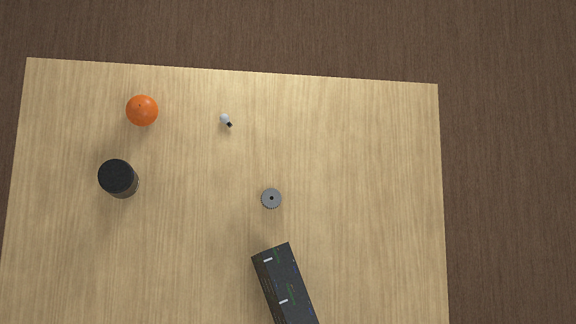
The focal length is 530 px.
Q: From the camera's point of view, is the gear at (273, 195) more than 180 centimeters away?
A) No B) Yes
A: A
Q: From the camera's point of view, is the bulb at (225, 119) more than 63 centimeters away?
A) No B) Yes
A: B
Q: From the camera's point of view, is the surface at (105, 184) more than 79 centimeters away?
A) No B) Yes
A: B
